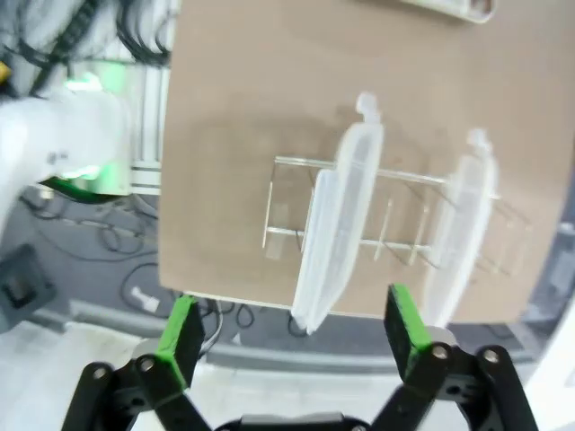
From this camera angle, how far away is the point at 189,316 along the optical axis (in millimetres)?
120

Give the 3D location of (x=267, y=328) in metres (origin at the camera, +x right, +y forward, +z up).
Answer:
(-0.099, 1.520, -0.510)

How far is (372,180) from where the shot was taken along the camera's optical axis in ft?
1.190

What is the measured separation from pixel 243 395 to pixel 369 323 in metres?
0.700

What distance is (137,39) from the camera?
442 millimetres

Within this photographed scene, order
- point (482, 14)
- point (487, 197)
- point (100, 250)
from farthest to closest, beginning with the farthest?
1. point (100, 250)
2. point (482, 14)
3. point (487, 197)

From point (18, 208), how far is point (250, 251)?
5.438 ft

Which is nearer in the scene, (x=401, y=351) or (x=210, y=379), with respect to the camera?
(x=401, y=351)

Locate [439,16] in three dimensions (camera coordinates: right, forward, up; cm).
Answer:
(18.6, 31.4, 25.2)

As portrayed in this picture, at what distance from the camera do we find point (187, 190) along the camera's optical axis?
0.390m

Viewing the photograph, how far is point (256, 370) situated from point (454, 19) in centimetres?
161.0

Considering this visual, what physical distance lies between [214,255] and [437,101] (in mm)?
343

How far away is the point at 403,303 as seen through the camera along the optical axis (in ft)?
0.382

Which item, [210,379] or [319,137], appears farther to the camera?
[210,379]

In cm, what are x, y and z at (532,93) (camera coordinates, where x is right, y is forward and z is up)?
(34.1, 33.9, 17.9)

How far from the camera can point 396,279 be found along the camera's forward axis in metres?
0.431

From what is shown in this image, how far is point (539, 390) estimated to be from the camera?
0.516 m

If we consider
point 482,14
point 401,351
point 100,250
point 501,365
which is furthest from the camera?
point 100,250

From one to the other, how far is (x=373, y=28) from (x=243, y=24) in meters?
0.149

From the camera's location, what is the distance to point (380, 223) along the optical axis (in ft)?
1.326

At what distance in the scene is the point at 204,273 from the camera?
428 millimetres

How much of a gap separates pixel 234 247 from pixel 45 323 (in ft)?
5.803

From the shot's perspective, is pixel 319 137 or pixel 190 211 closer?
pixel 319 137
